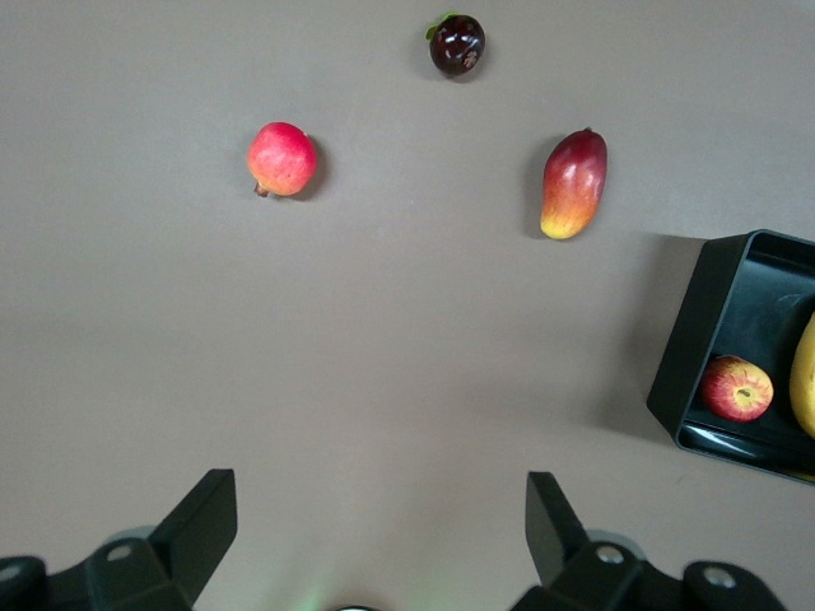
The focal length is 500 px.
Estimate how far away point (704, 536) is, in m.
0.644
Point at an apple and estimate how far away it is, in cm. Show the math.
Pixel: (739, 387)
Edges: (726, 418), (748, 362)
Size in pixels = √((748 - 726)² + (418 - 362)²) = 60 px
True size ≈ 6.7 cm
Depth = focal length × true size / size in pixels = 500 × 6.7 / 60 = 55.8 cm
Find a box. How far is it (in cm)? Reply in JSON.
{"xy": [707, 345], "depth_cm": 50.8}
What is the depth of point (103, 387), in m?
0.666
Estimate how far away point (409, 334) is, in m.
0.627
